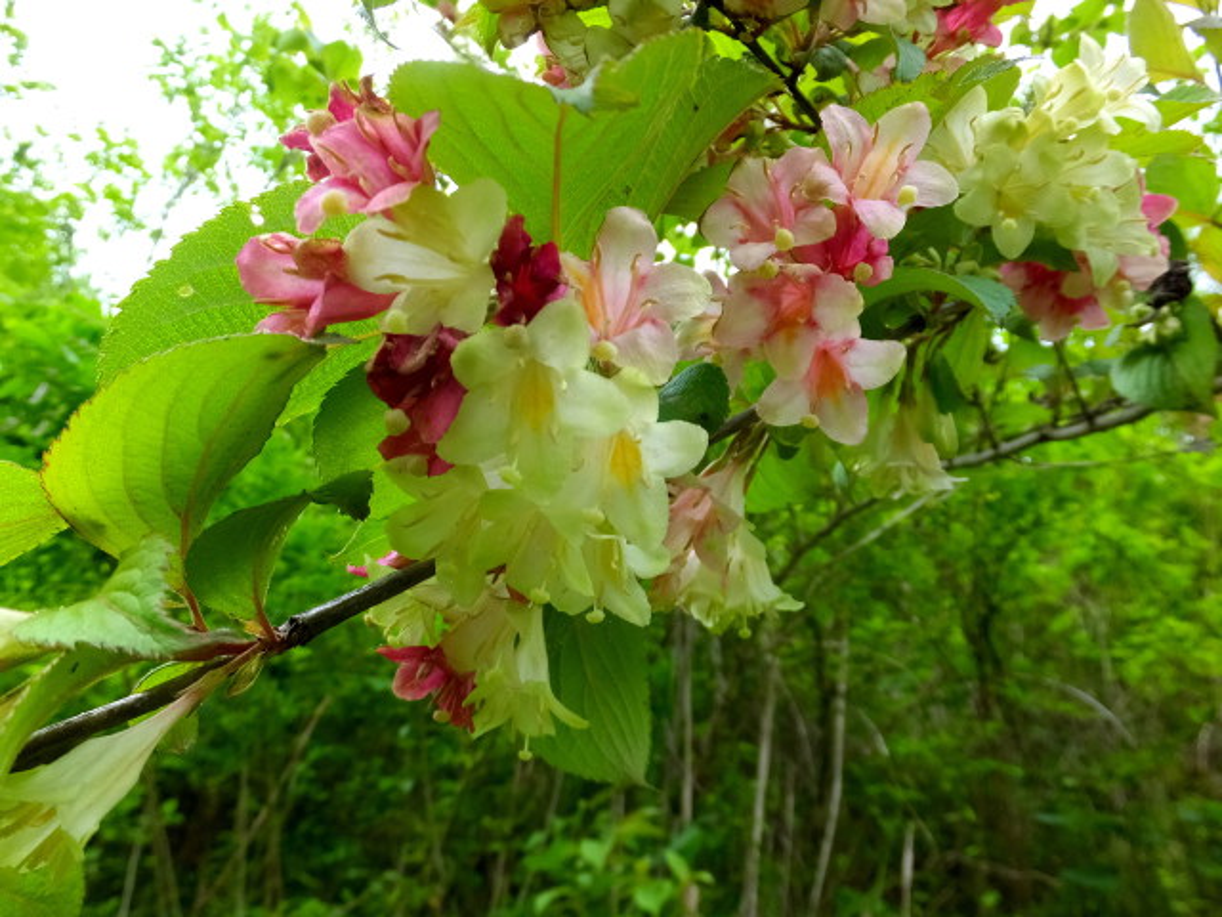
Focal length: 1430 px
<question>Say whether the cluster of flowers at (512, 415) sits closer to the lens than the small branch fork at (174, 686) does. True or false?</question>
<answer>true</answer>
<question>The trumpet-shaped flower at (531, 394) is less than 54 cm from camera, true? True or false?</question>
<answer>true</answer>
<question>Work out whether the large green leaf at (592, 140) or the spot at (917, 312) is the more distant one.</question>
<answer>the spot at (917, 312)</answer>
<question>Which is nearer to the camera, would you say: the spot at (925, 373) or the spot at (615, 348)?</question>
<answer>the spot at (615, 348)</answer>
